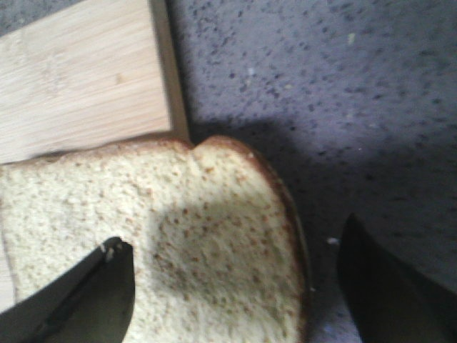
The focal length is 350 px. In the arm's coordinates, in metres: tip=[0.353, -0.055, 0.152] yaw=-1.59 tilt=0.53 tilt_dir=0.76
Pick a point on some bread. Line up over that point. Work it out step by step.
Bread: pixel (203, 212)
Going straight down, the gripper lands at: (247, 251)
Offset right in the picture ≈ -0.016 m
Offset up in the picture ≈ 0.014 m
Picture right, in the arm's axes = (cos(yaw), sin(yaw)) = (cos(-1.59), sin(-1.59)) = (-0.019, -1.000)
Picture up, in the arm's axes = (-sin(yaw), cos(yaw)) = (1.000, -0.019)
Move = offset right · picture right + offset up · picture up = -0.016 · (-0.019, -1.000) + 0.014 · (1.000, -0.019) = (0.014, 0.016) m
New position = tip + move = (0.353, -0.055) + (0.014, 0.016) = (0.367, -0.039) m
Length of the move = √(0.014² + 0.016²) = 0.021 m
Lined up already (within 0.02 m)? 0.021 ≥ 0.02, so no
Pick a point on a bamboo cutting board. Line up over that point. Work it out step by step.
Bamboo cutting board: pixel (88, 78)
Going straight down, the gripper lands at: (247, 251)
Offset right in the picture ≈ -0.084 m
Offset up in the picture ≈ 0.075 m
Picture right, in the arm's axes = (cos(yaw), sin(yaw)) = (cos(-1.59), sin(-1.59)) = (-0.019, -1.000)
Picture up, in the arm's axes = (-sin(yaw), cos(yaw)) = (1.000, -0.019)
Move = offset right · picture right + offset up · picture up = -0.084 · (-0.019, -1.000) + 0.075 · (1.000, -0.019) = (0.077, 0.083) m
New position = tip + move = (0.353, -0.055) + (0.077, 0.083) = (0.430, 0.028) m
Length of the move = √(0.077² + 0.083²) = 0.113 m
Lined up already (within 0.02 m)? 0.113 ≥ 0.02, so no
